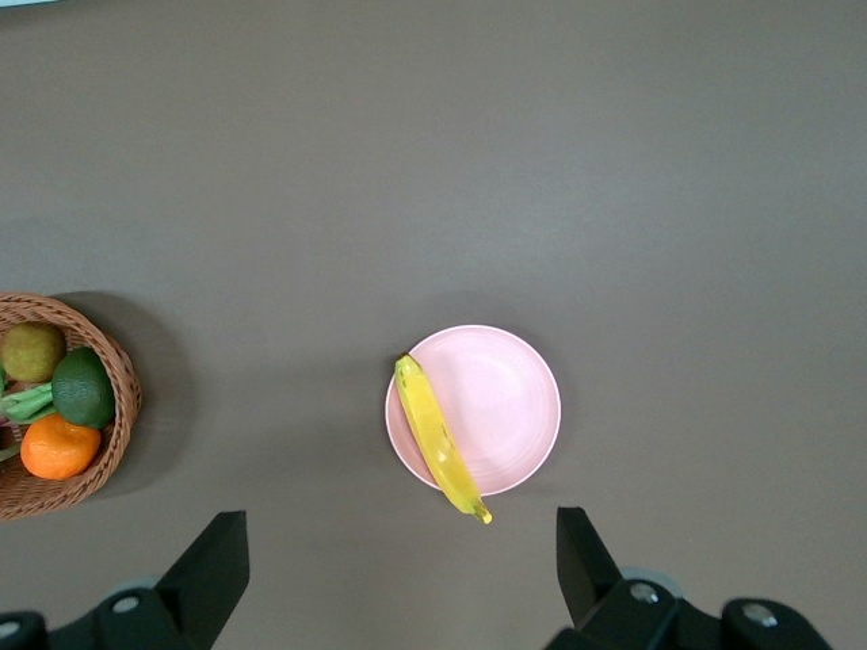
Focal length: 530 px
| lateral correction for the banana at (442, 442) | right |
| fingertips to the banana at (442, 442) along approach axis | 39.8 cm |
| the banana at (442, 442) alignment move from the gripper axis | 2.1 cm right, 11.2 cm down |
